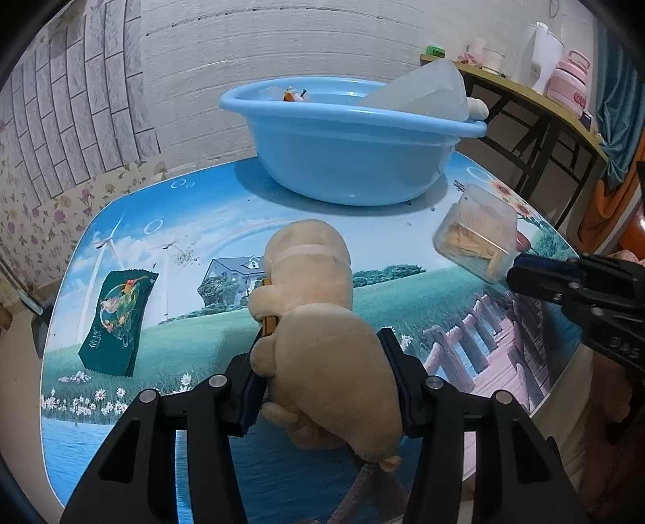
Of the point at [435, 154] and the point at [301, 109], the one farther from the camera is the point at [435, 154].
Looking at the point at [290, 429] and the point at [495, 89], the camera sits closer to the point at [290, 429].
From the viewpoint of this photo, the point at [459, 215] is 17 cm away.
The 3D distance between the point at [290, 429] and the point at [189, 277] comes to 13 cm.
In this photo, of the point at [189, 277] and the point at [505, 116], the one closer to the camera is the point at [189, 277].
